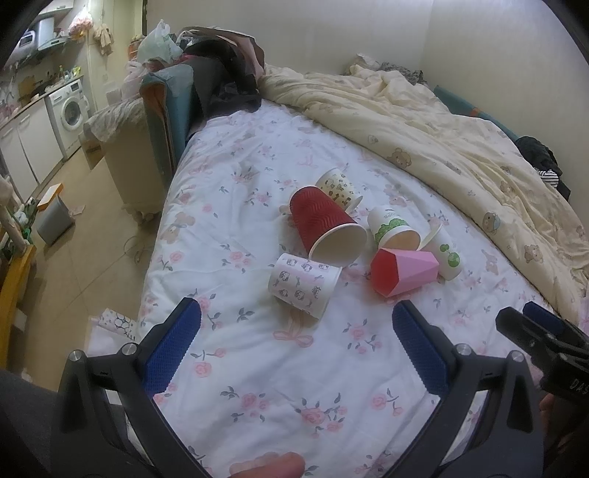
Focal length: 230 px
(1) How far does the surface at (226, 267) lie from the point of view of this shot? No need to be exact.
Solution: 30 centimetres
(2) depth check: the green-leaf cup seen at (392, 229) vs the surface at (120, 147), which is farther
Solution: the surface at (120, 147)
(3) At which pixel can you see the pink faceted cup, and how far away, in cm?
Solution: (405, 272), 27 centimetres
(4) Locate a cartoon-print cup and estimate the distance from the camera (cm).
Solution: (339, 187), 38 centimetres
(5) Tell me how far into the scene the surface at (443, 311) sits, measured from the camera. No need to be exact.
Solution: 29 centimetres
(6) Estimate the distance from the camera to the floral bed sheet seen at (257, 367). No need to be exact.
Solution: 21 centimetres
